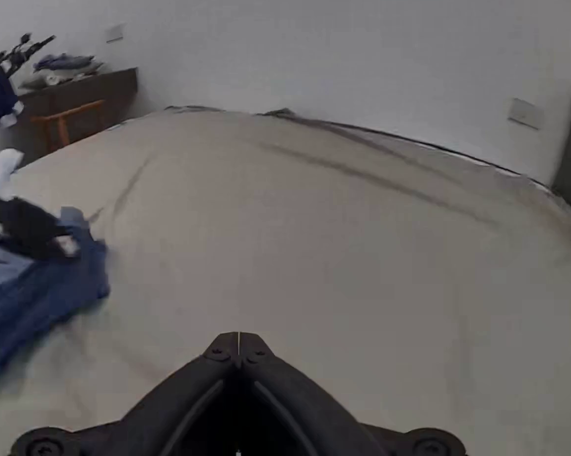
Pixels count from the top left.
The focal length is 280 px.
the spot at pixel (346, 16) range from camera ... 92.7 cm.
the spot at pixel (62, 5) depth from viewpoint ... 116.2 cm.
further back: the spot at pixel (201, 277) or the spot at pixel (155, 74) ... The spot at pixel (155, 74).
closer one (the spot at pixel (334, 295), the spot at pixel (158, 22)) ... The spot at pixel (334, 295).
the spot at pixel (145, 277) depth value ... 37.1 cm.
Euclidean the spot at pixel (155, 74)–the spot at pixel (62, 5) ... 119.1 cm.
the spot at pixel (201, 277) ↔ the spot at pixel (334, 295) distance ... 19.0 cm.
